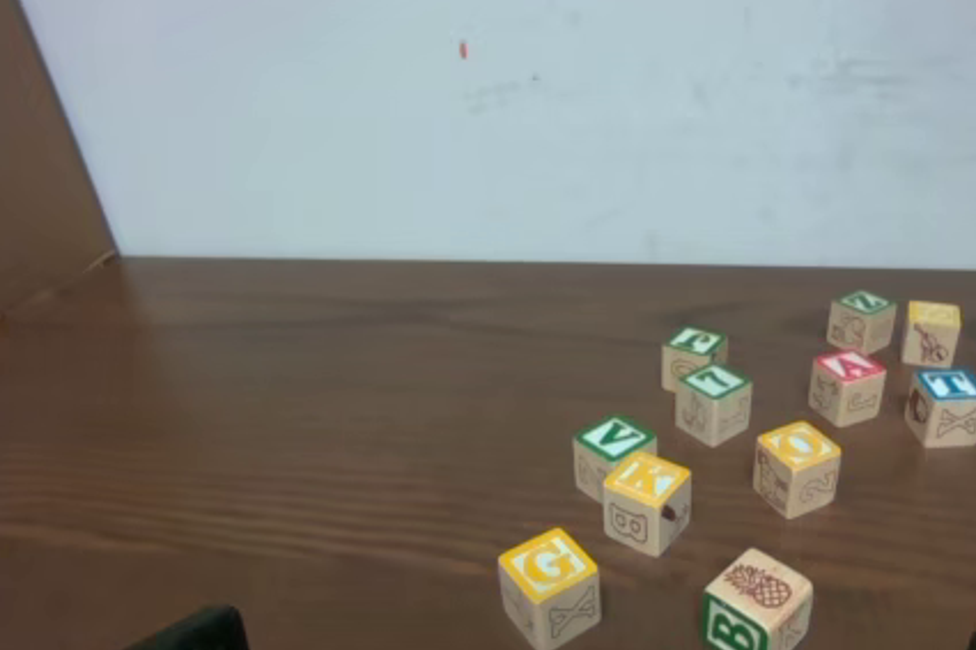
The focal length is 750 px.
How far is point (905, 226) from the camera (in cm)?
57.8
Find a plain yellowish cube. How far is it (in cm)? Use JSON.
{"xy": [798, 455], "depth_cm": 34.4}
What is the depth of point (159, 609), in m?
0.316
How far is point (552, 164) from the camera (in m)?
0.589
